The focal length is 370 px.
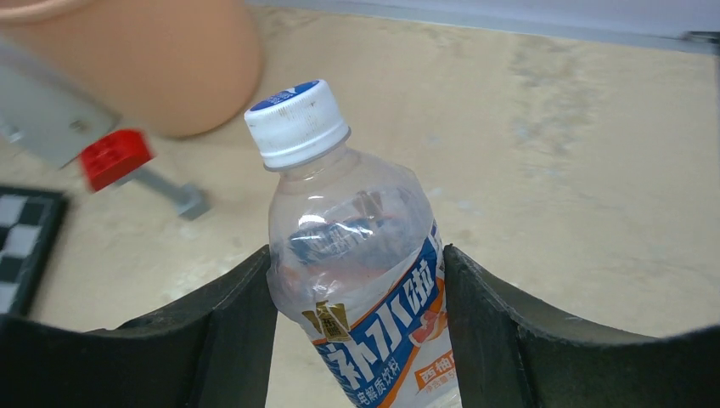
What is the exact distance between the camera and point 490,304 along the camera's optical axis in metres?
0.088

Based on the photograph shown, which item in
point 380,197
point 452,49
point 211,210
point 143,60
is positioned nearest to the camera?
point 380,197

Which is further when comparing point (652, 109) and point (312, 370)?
point (652, 109)

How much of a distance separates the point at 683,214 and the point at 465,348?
0.448 meters

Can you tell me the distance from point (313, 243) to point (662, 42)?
1.975ft

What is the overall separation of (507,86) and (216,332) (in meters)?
0.490

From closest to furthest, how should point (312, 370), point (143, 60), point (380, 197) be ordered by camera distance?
point (380, 197) < point (143, 60) < point (312, 370)

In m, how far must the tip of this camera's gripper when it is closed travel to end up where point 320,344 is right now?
0.033

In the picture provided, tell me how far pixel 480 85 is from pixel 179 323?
0.485 meters

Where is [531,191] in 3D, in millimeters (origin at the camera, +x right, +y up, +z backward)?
(196, 21, -436)

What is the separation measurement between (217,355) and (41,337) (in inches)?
1.70

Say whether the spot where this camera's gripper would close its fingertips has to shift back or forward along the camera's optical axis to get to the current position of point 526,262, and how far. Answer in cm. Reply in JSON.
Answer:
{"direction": "forward", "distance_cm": 26.5}

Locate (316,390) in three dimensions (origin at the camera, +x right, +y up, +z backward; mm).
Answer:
(-55, -195, -395)

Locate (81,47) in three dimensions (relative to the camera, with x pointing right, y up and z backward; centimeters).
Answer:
(-24.0, 13.6, -30.5)

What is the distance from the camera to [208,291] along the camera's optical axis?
96 millimetres

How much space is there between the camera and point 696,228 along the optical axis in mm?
408

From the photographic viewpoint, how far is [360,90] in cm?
49.5

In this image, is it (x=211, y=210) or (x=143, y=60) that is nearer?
(x=143, y=60)

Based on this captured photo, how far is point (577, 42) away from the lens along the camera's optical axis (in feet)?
1.601

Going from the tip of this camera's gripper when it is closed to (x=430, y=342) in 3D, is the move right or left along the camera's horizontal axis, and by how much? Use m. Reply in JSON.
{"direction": "right", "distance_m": 0.025}

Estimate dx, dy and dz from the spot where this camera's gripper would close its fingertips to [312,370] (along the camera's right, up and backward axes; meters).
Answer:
(-0.058, -0.150, -0.253)

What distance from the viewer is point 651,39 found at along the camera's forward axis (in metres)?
0.489

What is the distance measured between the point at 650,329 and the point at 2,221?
77.1 cm

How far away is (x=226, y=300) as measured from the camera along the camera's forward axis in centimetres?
8.9

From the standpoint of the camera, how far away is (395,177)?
0.132m

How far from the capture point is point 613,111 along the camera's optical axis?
456 mm

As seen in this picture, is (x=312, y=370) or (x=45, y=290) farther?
(x=45, y=290)
